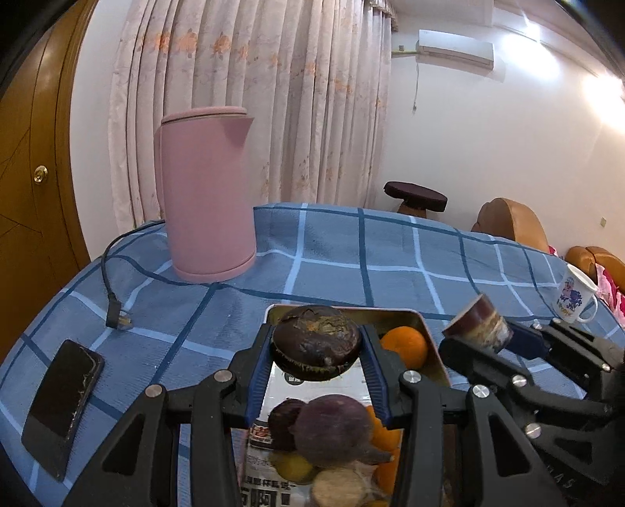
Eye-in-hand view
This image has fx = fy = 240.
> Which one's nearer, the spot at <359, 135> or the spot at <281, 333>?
spot at <281, 333>
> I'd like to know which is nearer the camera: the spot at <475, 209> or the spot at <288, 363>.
spot at <288, 363>
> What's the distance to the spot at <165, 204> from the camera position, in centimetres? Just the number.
26.3
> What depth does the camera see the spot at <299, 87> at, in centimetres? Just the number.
106.9
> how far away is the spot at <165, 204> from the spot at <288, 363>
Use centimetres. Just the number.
27.9
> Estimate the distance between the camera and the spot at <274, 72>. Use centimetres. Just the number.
88.2
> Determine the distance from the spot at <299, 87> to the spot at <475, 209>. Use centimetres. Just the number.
214.5
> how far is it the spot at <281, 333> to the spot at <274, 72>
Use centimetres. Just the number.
128.6
